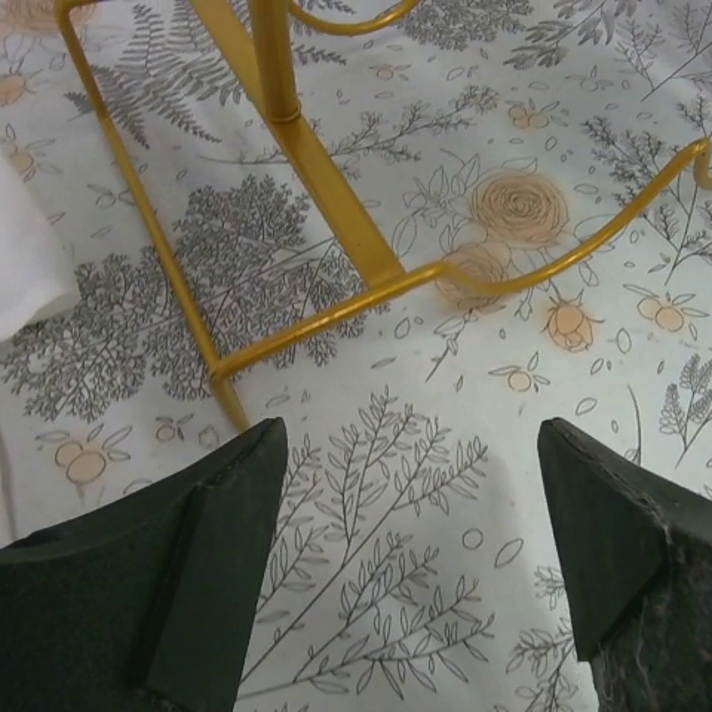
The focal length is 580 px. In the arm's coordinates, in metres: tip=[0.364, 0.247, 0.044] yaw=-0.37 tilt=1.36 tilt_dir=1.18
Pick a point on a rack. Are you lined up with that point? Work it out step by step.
Rack: at (264, 48)
Spot straight below the gripper: (407, 475)
Offset right in the picture ≈ -0.042 m
Offset up in the picture ≈ 0.095 m
Picture right, in the arm's axes = (cos(yaw), sin(yaw)) = (cos(-0.37), sin(-0.37)) = (0.932, -0.362)
Picture up, in the arm's axes = (-sin(yaw), cos(yaw)) = (0.362, 0.932)
Move = offset right * picture right + offset up * picture up = -0.042 * (0.932, -0.362) + 0.095 * (0.362, 0.932) = (-0.005, 0.104) m
New position = tip + move = (0.364, 0.247) + (-0.005, 0.104) = (0.359, 0.351) m
Distance to move = sqrt((-0.005)^2 + 0.104^2) = 0.104 m
Lined up (within 0.02 m)? 0.104 >= 0.02, so no
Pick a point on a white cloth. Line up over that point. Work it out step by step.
White cloth: at (3, 263)
Spot straight below the gripper: (407, 475)
Offset right in the picture ≈ -0.128 m
Offset up in the picture ≈ 0.058 m
Picture right, in the arm's axes = (cos(yaw), sin(yaw)) = (cos(-0.37), sin(-0.37)) = (0.932, -0.362)
Picture up, in the arm's axes = (-sin(yaw), cos(yaw)) = (0.362, 0.932)
Move = offset right * picture right + offset up * picture up = -0.128 * (0.932, -0.362) + 0.058 * (0.362, 0.932) = (-0.098, 0.100) m
New position = tip + move = (0.364, 0.247) + (-0.098, 0.100) = (0.266, 0.347) m
Distance to move = sqrt((-0.098)^2 + 0.100^2) = 0.140 m
Already lined up (within 0.02 m)? 0.140 >= 0.02, so no
